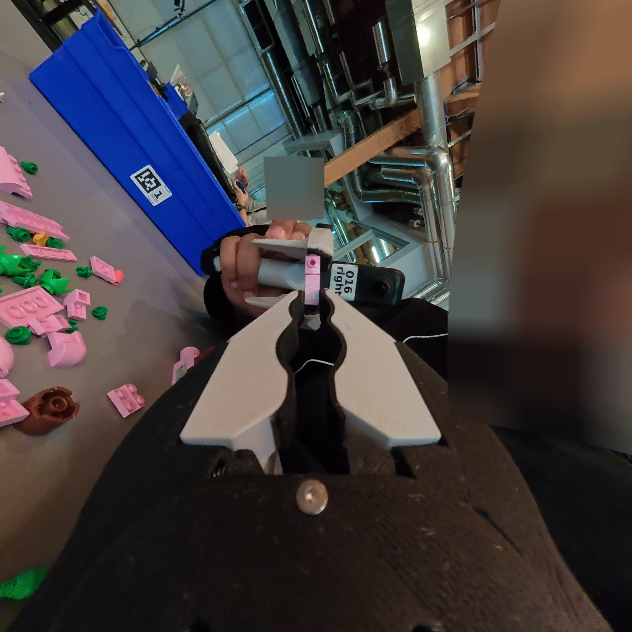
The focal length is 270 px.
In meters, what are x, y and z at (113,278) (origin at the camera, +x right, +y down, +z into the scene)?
(-0.154, -0.029, 0.202)

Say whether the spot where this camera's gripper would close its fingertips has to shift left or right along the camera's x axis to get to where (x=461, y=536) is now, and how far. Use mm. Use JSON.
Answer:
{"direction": "right", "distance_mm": 25}

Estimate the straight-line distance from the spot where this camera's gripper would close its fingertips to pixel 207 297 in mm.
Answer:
194

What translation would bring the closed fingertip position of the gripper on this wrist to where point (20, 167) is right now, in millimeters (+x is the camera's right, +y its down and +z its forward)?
(-207, -89, 33)

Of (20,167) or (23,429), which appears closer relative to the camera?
(23,429)

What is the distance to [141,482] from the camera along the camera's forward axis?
0.06 meters

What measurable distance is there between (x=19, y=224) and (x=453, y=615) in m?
0.23

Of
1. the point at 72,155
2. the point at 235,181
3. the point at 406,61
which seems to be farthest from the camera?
the point at 406,61

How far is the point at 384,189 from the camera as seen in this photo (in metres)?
3.80

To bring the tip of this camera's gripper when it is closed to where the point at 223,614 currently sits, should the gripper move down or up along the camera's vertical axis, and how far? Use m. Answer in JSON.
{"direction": "down", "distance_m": 0.057}

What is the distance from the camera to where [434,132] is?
2.46 m

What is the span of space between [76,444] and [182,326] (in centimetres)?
16.2

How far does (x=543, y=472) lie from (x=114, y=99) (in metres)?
0.56

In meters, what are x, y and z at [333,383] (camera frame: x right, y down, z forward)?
(0.005, 0.020, 0.080)

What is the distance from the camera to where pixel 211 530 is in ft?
0.15

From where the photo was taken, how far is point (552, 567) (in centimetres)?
4.5

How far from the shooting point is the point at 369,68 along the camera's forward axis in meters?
3.33

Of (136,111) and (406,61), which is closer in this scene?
(136,111)

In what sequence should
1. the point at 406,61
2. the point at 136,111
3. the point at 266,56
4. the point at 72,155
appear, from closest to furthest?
the point at 72,155 → the point at 136,111 → the point at 406,61 → the point at 266,56

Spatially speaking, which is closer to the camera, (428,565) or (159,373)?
(428,565)

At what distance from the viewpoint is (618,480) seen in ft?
0.68

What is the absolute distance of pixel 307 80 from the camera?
427.9 centimetres

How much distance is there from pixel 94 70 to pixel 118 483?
0.42m

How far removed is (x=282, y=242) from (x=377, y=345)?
0.373 feet

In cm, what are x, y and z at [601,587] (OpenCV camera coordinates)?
(18.0, 17.1, 16.7)

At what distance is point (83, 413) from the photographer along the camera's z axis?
0.416ft

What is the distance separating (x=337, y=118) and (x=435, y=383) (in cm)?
483.7
